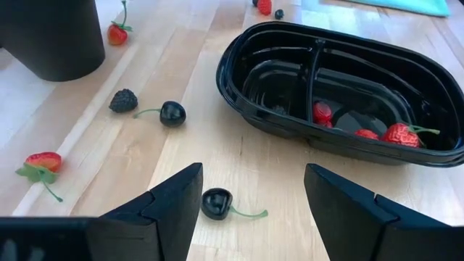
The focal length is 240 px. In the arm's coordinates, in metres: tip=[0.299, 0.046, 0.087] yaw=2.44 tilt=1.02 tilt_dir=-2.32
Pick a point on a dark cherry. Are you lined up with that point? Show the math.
Dark cherry: at (216, 203)
Going straight down, the gripper lands at: (238, 232)
Offset right in the picture ≈ -0.019 m
Offset up in the picture ≈ 0.016 m
Picture right, in the arm's axes = (cos(yaw), sin(yaw)) = (cos(2.44), sin(2.44)) = (-0.764, 0.645)
Picture up, in the arm's axes = (-sin(yaw), cos(yaw)) = (-0.645, -0.764)
Move = offset right × picture right + offset up × picture up = -0.019 × (-0.764, 0.645) + 0.016 × (-0.645, -0.764) = (0.004, -0.024) m
Target = tip + move = (0.299, 0.046) + (0.004, -0.024) = (0.303, 0.022) m
Distance to move = √(0.004² + (-0.024)²) = 0.024 m
Lined up (within 0.02 m)? 0.024 ≥ 0.02, so no
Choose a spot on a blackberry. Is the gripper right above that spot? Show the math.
Blackberry: at (124, 101)
Going straight down, the gripper lands at: (238, 232)
Offset right in the picture ≈ -0.115 m
Offset up in the picture ≈ 0.118 m
Picture right, in the arm's axes = (cos(yaw), sin(yaw)) = (cos(2.44), sin(2.44)) = (-0.764, 0.645)
Picture up, in the arm's axes = (-sin(yaw), cos(yaw)) = (-0.645, -0.764)
Move = offset right × picture right + offset up × picture up = -0.115 × (-0.764, 0.645) + 0.118 × (-0.645, -0.764) = (0.012, -0.164) m
Target = tip + move = (0.299, 0.046) + (0.012, -0.164) = (0.311, -0.118) m
Distance to move = √(0.012² + (-0.164)²) = 0.164 m
Lined up (within 0.02 m)? 0.164 ≥ 0.02, so no
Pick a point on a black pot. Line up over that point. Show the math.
Black pot: at (50, 36)
Going straight down, the gripper lands at: (238, 232)
Offset right in the picture ≈ -0.179 m
Offset up in the picture ≈ 0.151 m
Picture right, in the arm's axes = (cos(yaw), sin(yaw)) = (cos(2.44), sin(2.44)) = (-0.764, 0.645)
Picture up, in the arm's axes = (-sin(yaw), cos(yaw)) = (-0.645, -0.764)
Move = offset right × picture right + offset up × picture up = -0.179 × (-0.764, 0.645) + 0.151 × (-0.645, -0.764) = (0.039, -0.231) m
Target = tip + move = (0.299, 0.046) + (0.039, -0.231) = (0.338, -0.185) m
Distance to move = √(0.039² + (-0.231)²) = 0.234 m
Lined up before the move (within 0.02 m)? 0.234 ≥ 0.02, so no
